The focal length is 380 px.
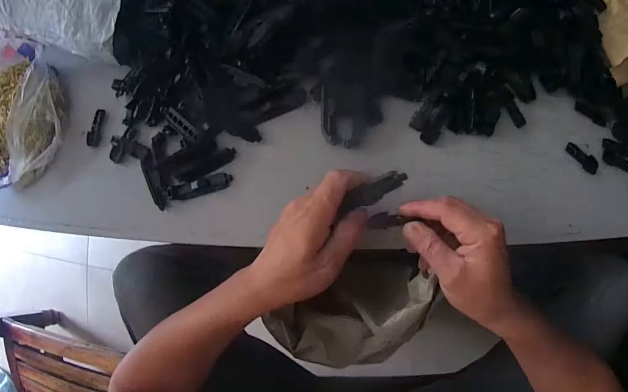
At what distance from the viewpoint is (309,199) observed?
31.8 cm

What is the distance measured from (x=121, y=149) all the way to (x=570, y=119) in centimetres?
56.1

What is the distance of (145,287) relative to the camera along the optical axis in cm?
43.2

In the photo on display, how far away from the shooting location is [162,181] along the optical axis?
1.332 ft

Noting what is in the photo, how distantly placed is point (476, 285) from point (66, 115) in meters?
0.56

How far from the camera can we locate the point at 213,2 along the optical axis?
381mm

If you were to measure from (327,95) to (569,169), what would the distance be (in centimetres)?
30.3

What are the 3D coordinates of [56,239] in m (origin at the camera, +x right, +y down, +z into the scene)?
(-0.832, 0.144, 0.984)

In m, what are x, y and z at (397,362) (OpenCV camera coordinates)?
(0.113, 0.241, 0.491)

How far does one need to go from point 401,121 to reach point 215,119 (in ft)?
0.68

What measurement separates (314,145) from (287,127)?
0.04 meters

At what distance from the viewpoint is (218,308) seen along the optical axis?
13.31 inches

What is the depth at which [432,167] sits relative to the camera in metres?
0.39

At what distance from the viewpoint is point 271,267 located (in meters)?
0.33

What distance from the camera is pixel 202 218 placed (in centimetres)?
41.4

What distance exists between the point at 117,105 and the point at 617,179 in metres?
0.66

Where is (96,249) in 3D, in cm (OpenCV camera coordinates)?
(-67.4, 16.6, 100.2)

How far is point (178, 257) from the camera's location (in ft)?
1.63
